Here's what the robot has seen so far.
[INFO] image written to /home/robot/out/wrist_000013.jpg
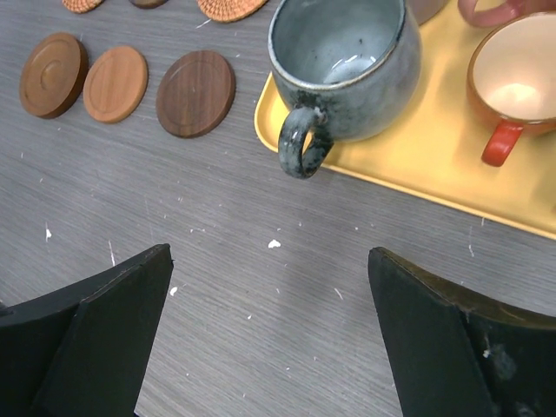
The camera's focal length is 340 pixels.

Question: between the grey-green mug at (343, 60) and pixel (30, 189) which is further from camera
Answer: pixel (30, 189)

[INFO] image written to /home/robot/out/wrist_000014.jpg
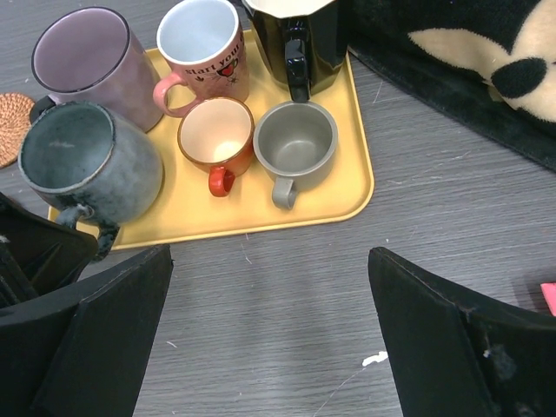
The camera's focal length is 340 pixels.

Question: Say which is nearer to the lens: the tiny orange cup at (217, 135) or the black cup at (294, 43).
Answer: the black cup

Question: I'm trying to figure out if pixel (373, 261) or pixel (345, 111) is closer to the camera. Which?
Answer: pixel (373, 261)

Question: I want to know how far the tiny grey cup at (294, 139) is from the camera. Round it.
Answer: about 31 cm

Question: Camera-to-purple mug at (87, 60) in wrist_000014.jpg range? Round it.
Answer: about 32 cm

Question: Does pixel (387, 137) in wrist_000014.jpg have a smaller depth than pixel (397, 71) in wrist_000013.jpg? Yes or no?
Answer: no

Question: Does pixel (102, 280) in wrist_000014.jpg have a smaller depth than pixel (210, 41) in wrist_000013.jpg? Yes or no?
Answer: yes

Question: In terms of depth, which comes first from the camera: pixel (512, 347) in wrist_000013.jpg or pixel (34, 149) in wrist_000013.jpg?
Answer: pixel (512, 347) in wrist_000013.jpg

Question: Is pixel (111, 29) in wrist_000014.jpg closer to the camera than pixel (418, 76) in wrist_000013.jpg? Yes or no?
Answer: no

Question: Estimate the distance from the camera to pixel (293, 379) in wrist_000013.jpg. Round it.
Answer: about 26 cm

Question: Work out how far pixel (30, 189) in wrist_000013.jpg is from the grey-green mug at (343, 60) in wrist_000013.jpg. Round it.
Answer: about 39 cm

